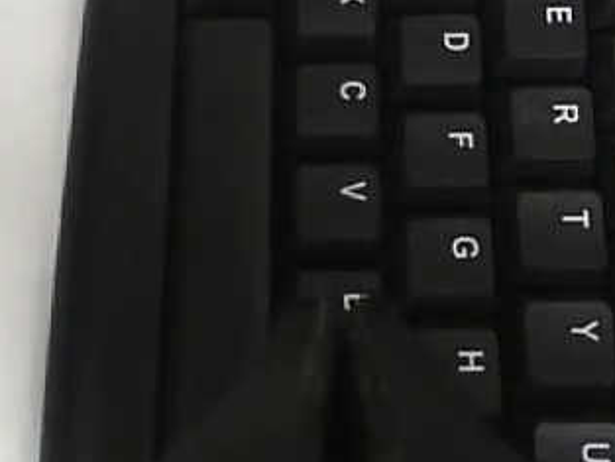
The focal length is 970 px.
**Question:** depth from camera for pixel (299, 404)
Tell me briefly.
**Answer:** It's 3.5 inches away.

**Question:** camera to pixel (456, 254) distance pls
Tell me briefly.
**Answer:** 6.4 inches, roughly.

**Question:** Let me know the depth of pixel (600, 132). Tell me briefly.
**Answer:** Roughly 6.7 inches.

